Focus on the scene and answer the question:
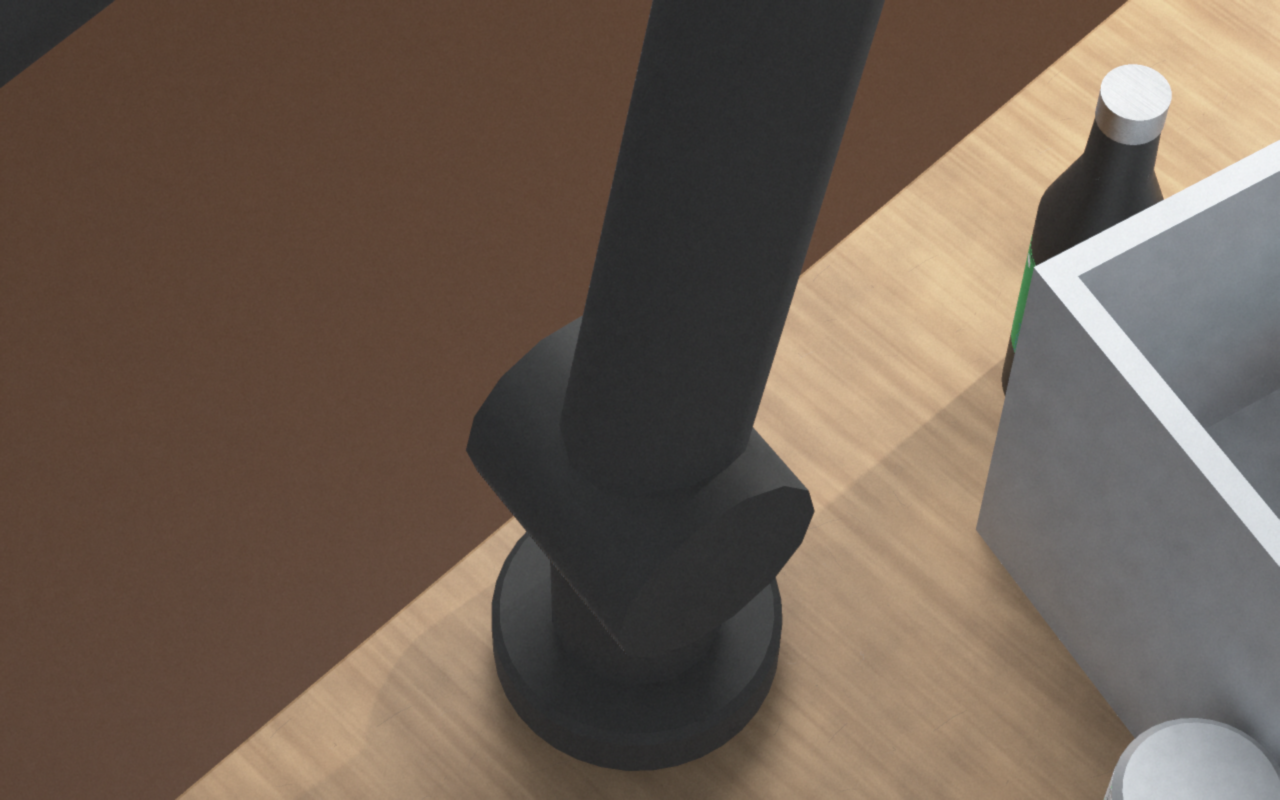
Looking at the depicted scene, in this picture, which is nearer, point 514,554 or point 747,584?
point 747,584

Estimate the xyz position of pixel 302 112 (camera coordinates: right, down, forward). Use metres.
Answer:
(-0.300, -0.256, 2.544)

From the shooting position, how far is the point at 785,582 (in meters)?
1.347

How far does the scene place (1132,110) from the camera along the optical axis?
1.206 meters

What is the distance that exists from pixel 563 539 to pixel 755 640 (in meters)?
0.157

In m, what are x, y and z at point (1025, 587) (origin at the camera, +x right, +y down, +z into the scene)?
(0.181, 0.088, 1.341)

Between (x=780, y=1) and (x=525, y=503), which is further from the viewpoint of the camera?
(x=525, y=503)

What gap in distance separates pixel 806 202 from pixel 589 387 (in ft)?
0.462

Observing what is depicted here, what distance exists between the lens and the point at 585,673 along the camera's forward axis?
4.205ft

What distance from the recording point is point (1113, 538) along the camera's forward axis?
122.8 centimetres

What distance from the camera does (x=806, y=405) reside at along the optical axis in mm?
1399

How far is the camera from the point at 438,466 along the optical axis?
7.717 ft

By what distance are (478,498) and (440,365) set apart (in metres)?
0.134

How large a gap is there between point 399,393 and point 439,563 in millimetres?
166

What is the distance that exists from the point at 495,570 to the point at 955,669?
22.0 centimetres

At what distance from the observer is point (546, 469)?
1.168 meters

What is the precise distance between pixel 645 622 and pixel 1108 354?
217 mm

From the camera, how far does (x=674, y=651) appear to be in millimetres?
1258

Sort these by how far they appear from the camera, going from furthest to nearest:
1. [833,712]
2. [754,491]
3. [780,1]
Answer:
[833,712]
[754,491]
[780,1]

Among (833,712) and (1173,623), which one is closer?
(1173,623)

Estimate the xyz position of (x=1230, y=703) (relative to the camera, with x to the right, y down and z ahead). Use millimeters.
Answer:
(247, 127, 1199)

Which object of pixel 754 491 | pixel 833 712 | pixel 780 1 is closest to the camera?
pixel 780 1

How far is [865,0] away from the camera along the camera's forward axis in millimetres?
944
